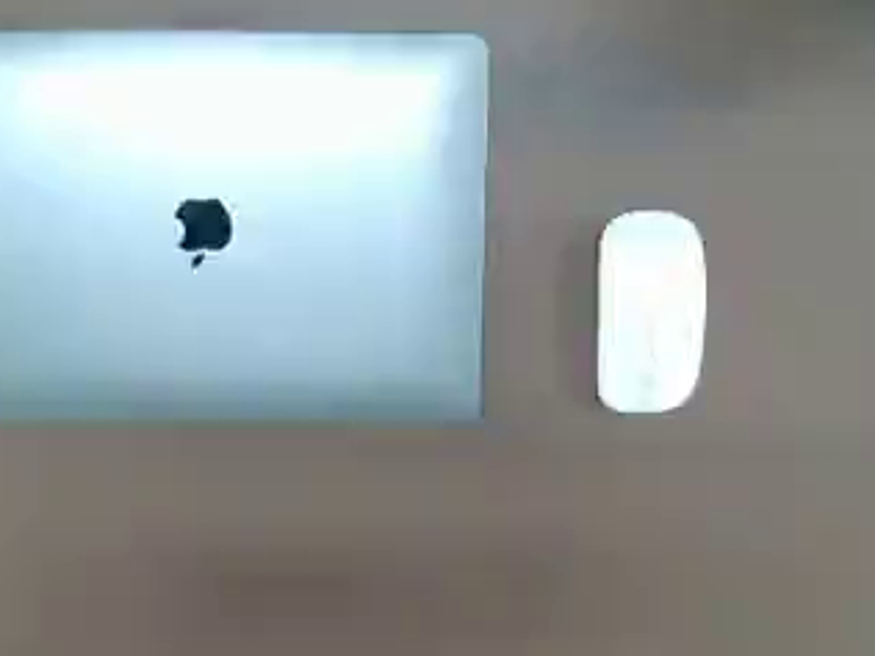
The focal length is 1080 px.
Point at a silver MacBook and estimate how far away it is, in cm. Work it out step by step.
Location: (186, 222)
Edge pixels: (202, 34), (202, 419)
Span in pixels = 419 - 34 = 385 px
Actual span: about 20.8 cm
Depth = focal length * actual span / span in pixels = 1080 * 20.8 / 385 = 58.3 cm
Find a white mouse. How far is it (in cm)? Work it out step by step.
Location: (649, 250)
Edge pixels: (650, 211), (650, 413)
Span in pixels = 413 - 211 = 202 px
Actual span: about 11.2 cm
Depth = focal length * actual span / span in pixels = 1080 * 11.2 / 202 = 59.9 cm
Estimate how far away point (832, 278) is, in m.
0.60
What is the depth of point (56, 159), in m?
0.57
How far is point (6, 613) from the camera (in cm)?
62.2
